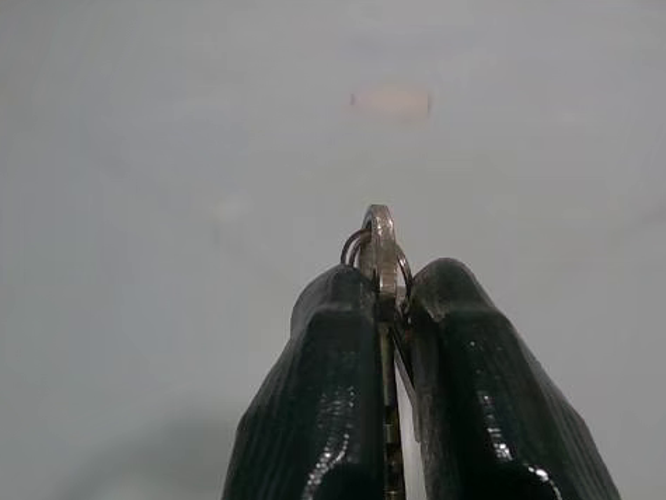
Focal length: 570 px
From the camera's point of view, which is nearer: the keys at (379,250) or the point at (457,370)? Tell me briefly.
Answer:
Pretty sure it's the point at (457,370).
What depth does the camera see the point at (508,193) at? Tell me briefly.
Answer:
25.6 centimetres.
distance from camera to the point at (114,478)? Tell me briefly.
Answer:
Roughly 13.8 centimetres.
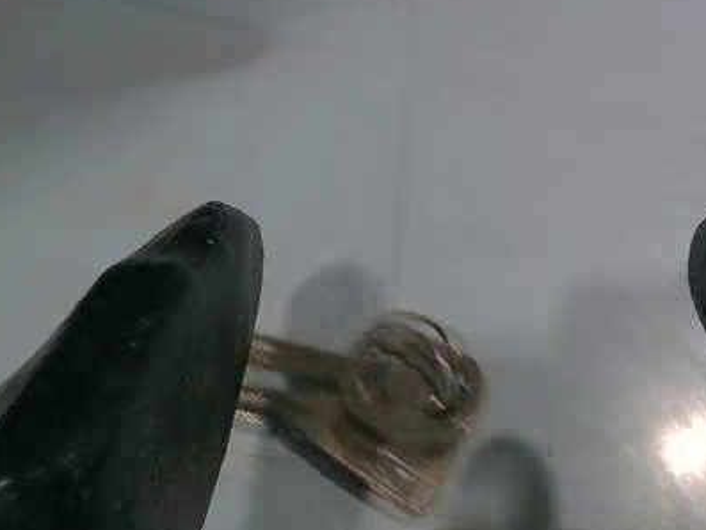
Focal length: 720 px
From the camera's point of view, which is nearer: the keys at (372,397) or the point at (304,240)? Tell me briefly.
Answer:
Pretty sure it's the keys at (372,397).
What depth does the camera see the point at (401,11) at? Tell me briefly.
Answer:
18.6 centimetres.
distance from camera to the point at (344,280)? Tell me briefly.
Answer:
Roughly 13.8 centimetres.
